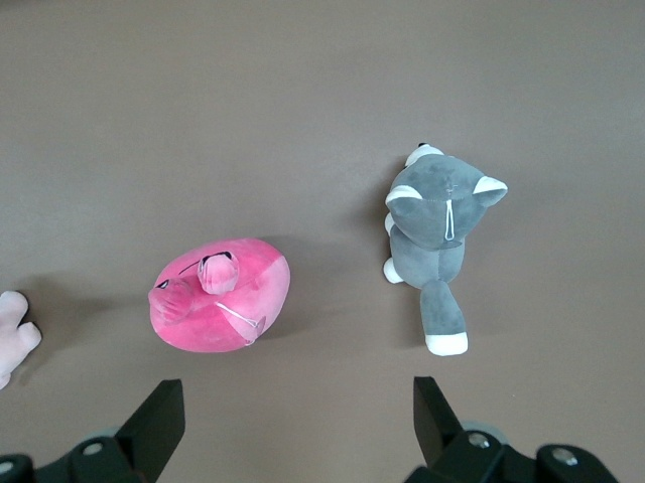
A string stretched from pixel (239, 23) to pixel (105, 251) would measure 397 millimetres.
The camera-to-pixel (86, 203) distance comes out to 587 millimetres.
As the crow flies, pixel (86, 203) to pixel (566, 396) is 811 millimetres.
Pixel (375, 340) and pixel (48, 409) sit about 527 millimetres from each other.
